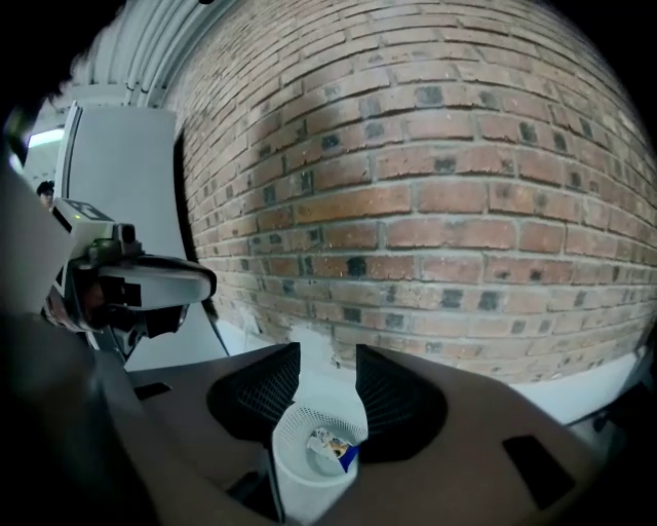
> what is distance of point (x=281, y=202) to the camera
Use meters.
Its depth is about 0.333 meters.
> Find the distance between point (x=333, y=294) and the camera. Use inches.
Its depth is about 13.8 inches.
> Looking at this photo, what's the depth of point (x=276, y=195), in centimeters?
Depth: 33.3 centimeters.
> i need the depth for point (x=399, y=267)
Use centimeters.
Somewhere near 26.6 centimeters.
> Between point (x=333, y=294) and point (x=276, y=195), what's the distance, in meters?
~0.265 meters
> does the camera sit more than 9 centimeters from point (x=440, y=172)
Yes.
